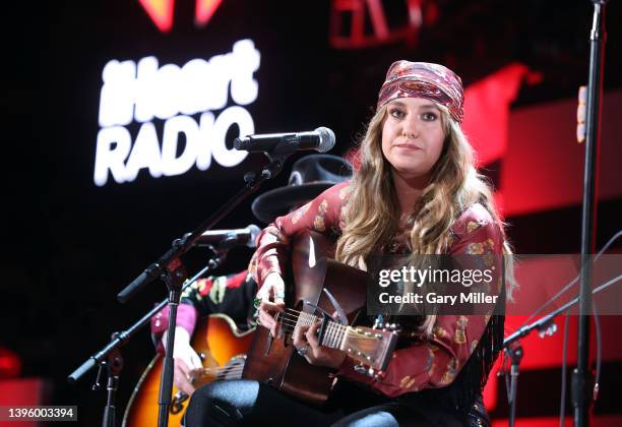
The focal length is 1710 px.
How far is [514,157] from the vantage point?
10266 millimetres

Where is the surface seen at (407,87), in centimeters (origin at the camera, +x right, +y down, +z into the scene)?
(30, -39, 532)

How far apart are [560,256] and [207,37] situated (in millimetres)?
4252

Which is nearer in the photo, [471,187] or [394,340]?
[394,340]

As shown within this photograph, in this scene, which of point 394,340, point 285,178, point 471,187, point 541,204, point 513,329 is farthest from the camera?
point 285,178

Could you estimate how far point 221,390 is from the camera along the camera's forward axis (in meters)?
5.06

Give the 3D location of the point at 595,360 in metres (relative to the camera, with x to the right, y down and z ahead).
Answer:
(1.54, 0.80, 9.30)

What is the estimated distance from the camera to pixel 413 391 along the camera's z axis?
4691mm

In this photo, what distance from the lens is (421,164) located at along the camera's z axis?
5297 millimetres

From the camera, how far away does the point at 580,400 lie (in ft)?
13.3

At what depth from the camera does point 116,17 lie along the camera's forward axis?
1391 centimetres

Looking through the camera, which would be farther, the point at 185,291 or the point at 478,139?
the point at 478,139

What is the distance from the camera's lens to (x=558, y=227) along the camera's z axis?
9789mm

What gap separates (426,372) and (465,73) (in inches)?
249

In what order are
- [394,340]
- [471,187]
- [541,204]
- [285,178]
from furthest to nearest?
[285,178] > [541,204] > [471,187] > [394,340]

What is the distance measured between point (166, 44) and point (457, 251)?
8.69 meters

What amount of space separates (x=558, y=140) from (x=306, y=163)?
5.91 ft

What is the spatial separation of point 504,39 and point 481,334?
5741mm

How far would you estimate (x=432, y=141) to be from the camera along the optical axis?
208 inches

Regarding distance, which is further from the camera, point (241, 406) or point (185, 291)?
point (185, 291)

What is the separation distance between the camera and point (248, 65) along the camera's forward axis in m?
12.2

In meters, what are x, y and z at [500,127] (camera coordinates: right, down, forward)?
(1.16, -0.52, 10.43)

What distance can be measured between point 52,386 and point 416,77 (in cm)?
759
